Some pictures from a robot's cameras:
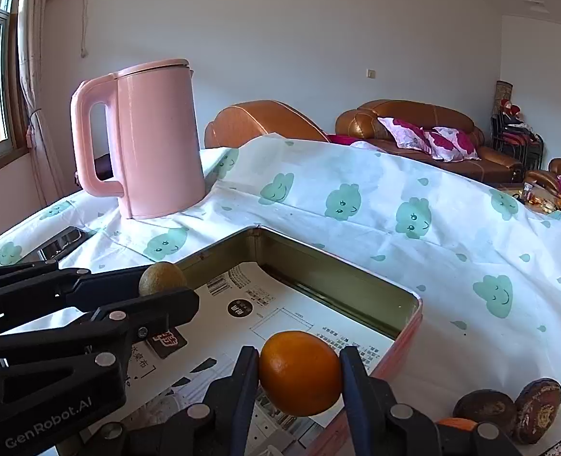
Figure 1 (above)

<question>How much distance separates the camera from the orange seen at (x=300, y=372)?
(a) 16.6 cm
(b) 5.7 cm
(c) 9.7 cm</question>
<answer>(c) 9.7 cm</answer>
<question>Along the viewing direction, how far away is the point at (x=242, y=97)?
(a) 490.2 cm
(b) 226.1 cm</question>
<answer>(b) 226.1 cm</answer>
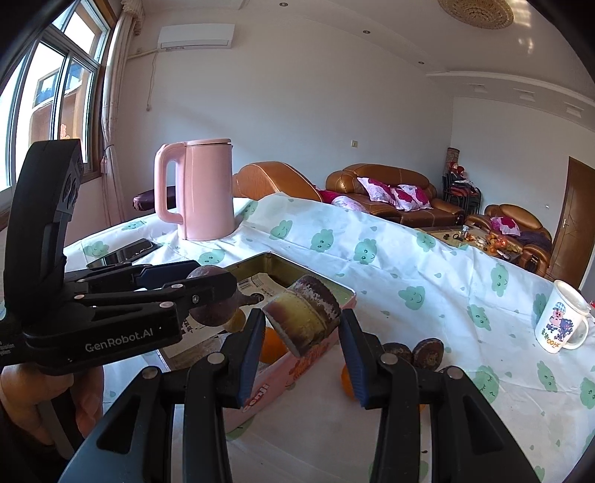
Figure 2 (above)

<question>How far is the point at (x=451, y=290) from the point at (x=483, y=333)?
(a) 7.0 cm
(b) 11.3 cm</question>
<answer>(b) 11.3 cm</answer>
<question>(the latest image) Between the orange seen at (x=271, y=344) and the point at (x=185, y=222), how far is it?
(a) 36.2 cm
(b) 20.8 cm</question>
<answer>(a) 36.2 cm</answer>
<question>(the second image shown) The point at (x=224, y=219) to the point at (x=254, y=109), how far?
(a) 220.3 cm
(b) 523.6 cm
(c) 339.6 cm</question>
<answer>(a) 220.3 cm</answer>
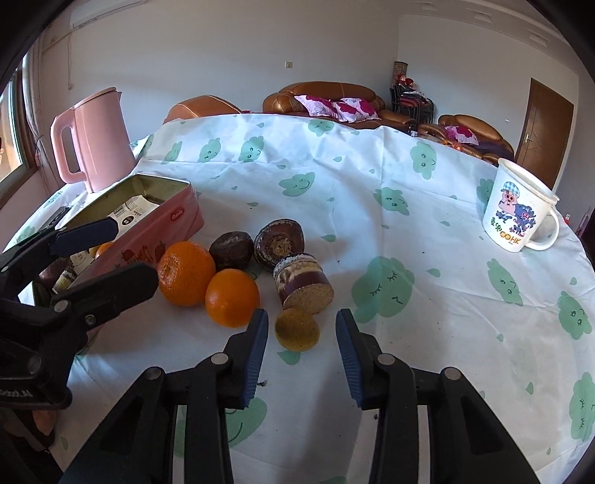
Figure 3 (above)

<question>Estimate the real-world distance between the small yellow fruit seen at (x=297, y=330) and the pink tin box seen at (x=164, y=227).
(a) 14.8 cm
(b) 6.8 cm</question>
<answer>(a) 14.8 cm</answer>
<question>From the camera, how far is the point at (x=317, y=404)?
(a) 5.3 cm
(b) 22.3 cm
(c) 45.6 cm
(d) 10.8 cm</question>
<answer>(d) 10.8 cm</answer>
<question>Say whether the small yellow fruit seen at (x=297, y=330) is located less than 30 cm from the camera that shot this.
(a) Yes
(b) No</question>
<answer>(a) Yes</answer>
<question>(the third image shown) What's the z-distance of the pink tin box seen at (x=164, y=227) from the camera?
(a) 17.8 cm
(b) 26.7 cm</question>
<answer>(a) 17.8 cm</answer>
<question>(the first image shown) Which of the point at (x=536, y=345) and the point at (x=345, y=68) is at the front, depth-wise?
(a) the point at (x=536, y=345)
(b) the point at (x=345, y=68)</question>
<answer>(a) the point at (x=536, y=345)</answer>
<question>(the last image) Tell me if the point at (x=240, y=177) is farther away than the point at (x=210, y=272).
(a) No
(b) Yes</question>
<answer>(b) Yes</answer>
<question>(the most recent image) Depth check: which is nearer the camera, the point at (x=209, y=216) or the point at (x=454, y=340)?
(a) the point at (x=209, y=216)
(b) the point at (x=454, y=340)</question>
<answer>(b) the point at (x=454, y=340)</answer>
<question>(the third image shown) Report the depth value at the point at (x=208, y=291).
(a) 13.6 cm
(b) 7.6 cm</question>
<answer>(a) 13.6 cm</answer>
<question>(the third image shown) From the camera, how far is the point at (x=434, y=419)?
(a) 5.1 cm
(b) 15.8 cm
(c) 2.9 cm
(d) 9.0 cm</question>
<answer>(a) 5.1 cm</answer>
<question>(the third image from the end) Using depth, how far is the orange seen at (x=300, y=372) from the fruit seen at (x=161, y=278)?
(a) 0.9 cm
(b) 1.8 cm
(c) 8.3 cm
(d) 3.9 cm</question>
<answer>(c) 8.3 cm</answer>
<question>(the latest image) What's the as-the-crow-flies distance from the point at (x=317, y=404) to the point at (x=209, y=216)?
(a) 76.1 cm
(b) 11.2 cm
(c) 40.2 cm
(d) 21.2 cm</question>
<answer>(d) 21.2 cm</answer>
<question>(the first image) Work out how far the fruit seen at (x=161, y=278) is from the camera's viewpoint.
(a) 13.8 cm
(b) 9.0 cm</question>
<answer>(a) 13.8 cm</answer>
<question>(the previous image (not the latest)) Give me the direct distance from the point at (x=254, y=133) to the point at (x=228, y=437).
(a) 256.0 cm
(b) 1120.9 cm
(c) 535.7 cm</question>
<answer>(a) 256.0 cm</answer>
